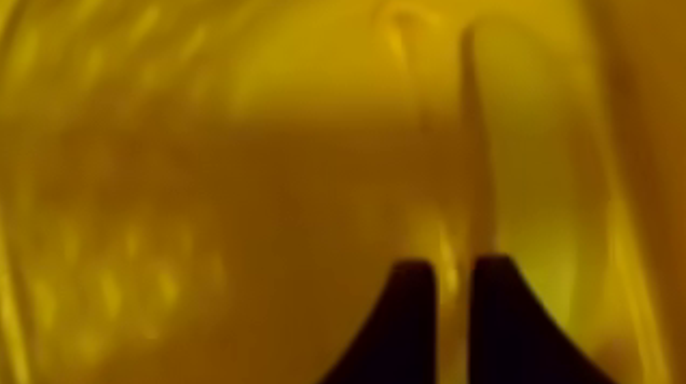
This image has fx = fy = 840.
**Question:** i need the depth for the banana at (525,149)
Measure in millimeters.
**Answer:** 242

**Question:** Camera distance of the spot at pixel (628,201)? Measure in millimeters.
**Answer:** 240

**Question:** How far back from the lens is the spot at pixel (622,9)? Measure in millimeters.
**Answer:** 245

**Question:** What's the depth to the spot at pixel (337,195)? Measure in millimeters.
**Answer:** 267

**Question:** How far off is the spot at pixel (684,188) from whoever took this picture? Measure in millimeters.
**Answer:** 236

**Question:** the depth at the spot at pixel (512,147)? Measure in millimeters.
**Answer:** 243

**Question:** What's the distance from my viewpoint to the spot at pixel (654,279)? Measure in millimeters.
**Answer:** 237

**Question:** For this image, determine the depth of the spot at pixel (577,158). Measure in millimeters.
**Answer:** 241

